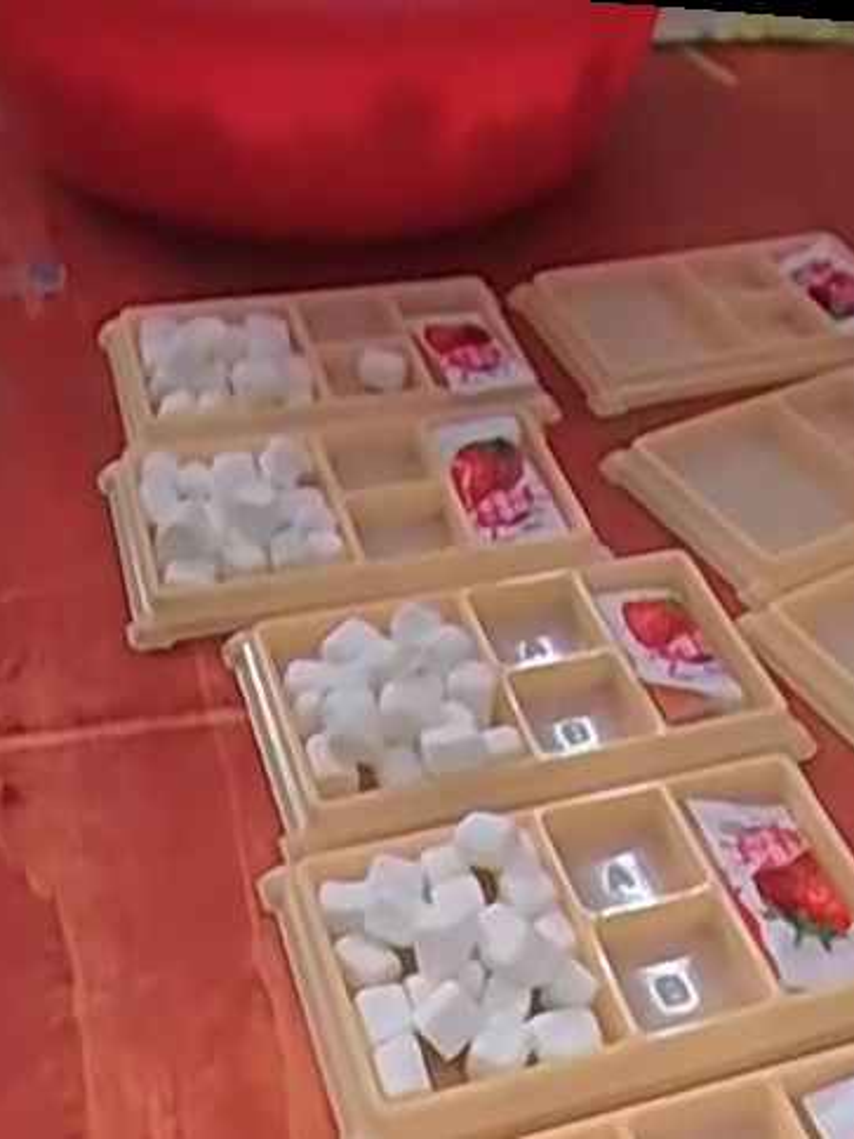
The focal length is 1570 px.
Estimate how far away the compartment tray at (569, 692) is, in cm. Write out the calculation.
Edge pixels: (256, 743), (752, 649)
Actual size ≈ 13.1 cm
Size in pixels = √((752 - 256)² + (743 - 649)²) = 505 px
Depth = focal length · actual size / size in pixels = 1570 · 13.1 / 505 = 40.7 cm
